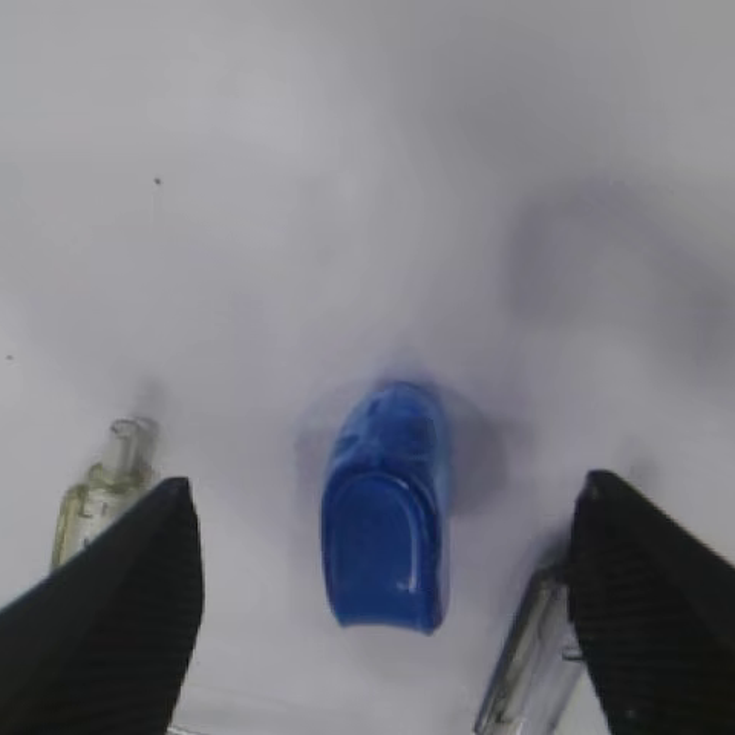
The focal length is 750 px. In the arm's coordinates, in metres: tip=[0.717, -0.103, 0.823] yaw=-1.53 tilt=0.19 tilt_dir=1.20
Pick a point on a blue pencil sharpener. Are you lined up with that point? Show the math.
Blue pencil sharpener: at (388, 525)
Going straight down, the gripper lands at: (381, 496)
Offset right in the image ≈ 0.002 m
Offset up in the image ≈ 0.000 m
Image right, in the arm's axes = (cos(yaw), sin(yaw)) = (cos(-1.53), sin(-1.53)) = (0.041, -0.999)
Image up, in the arm's axes = (-sin(yaw), cos(yaw)) = (0.999, 0.041)
Move = offset right · image right + offset up · image up = 0.002 · (0.041, -0.999) + 0.000 · (0.999, 0.041) = (0.000, -0.002) m
New position = tip + move = (0.717, -0.103) + (0.000, -0.002) = (0.717, -0.105) m
Length of the move = √(0.000² + (-0.002)²) = 0.002 m
Lined up (within 0.02 m)? 0.002 < 0.02, so yes
